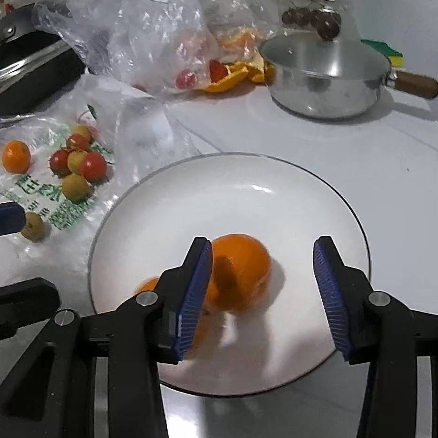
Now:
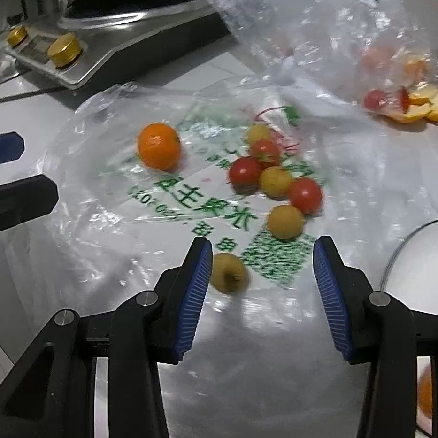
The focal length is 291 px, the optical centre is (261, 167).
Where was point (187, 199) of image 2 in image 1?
[30, 188]
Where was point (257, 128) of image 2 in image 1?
[76, 128]
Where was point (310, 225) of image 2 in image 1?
[100, 189]
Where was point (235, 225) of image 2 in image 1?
[51, 198]
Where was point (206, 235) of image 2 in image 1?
[34, 208]
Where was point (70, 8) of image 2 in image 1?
out of view
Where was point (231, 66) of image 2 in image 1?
hidden
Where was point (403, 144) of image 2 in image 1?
[214, 110]
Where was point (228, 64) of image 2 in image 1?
hidden
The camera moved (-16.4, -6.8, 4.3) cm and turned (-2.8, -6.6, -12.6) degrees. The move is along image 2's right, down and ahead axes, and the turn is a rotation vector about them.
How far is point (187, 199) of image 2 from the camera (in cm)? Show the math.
Same point in image 1: (30, 188)
Lens distortion: too large to triangulate
Estimated depth ~ 22.9 cm
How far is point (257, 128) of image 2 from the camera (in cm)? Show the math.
Same point in image 1: (76, 128)
Lens distortion: too large to triangulate
Estimated depth ~ 27.0 cm
